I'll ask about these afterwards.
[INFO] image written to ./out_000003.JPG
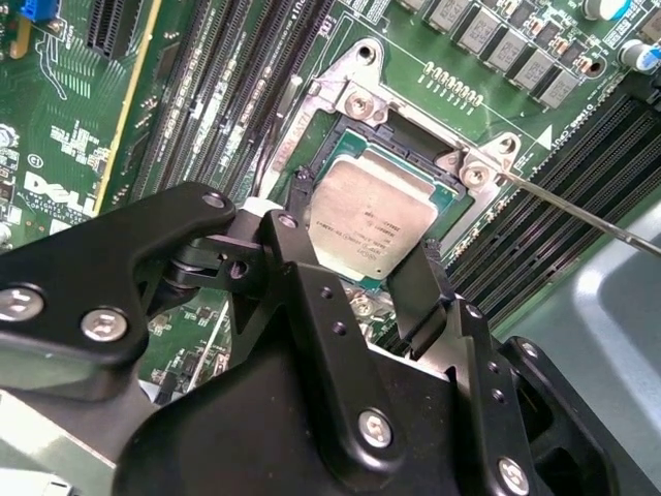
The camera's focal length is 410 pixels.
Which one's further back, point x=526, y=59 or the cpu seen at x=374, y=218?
The cpu seen at x=374, y=218 sits farther back.
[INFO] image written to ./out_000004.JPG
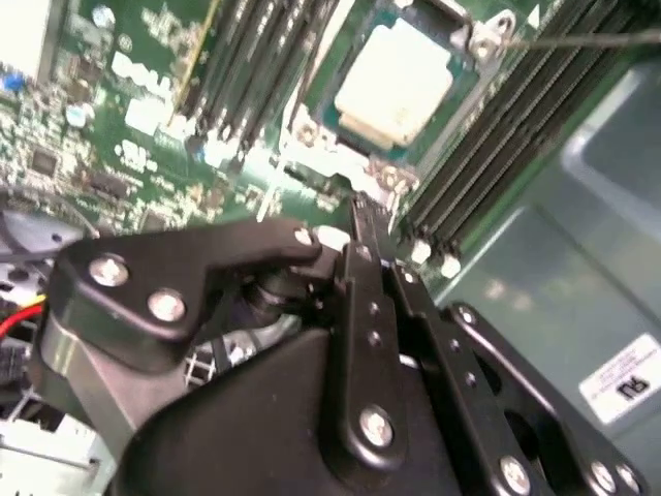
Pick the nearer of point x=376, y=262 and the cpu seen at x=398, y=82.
I'd say point x=376, y=262.
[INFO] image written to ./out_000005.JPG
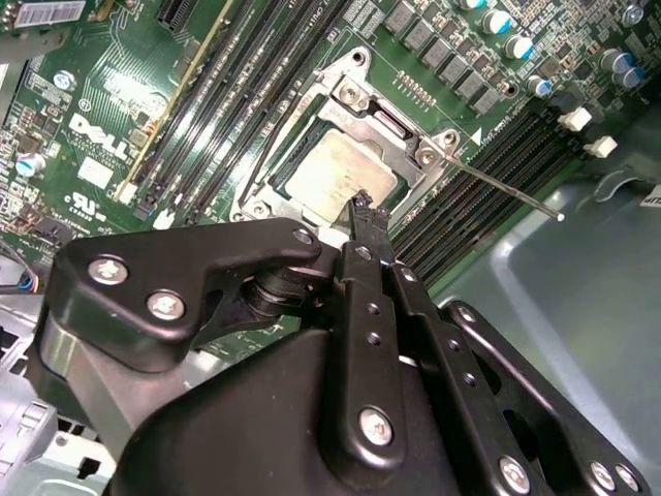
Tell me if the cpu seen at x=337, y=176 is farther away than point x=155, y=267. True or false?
true
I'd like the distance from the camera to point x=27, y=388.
23.7 cm from the camera.
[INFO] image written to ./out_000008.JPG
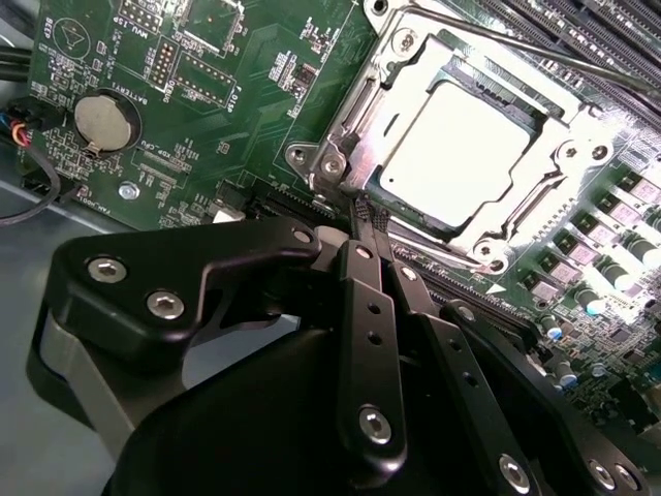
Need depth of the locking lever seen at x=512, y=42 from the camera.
That's 12.8 cm.
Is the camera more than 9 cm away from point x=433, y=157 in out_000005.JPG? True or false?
true
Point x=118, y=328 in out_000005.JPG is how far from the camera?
The depth is 6.6 cm.
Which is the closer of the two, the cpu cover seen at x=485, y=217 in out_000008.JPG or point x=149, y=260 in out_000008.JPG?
Point x=149, y=260 in out_000008.JPG.
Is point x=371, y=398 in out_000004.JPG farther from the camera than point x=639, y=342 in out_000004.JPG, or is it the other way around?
Point x=639, y=342 in out_000004.JPG is the more distant one.
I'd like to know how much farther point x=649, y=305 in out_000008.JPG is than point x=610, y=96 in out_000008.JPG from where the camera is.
Approximately 4.3 cm.
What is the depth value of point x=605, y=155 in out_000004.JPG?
Around 18.5 cm.
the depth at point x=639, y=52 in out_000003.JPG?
Its depth is about 11.4 cm.
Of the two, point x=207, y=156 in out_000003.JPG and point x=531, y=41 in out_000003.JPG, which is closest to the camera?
Point x=531, y=41 in out_000003.JPG is closer to the camera.
